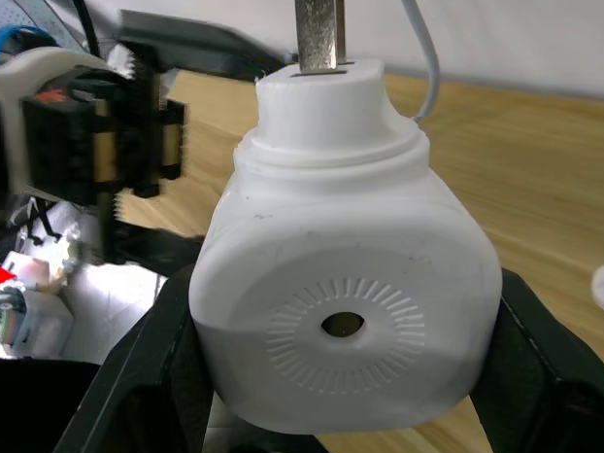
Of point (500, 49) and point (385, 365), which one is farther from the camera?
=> Probably point (500, 49).
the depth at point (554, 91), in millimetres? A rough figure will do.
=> Maybe 261 mm.
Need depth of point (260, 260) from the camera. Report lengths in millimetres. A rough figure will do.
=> 62 mm or so.
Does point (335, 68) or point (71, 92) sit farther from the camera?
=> Point (71, 92) is further away.
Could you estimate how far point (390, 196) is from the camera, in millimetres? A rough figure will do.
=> Maybe 63 mm.
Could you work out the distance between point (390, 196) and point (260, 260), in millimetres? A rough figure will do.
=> roughly 24 mm
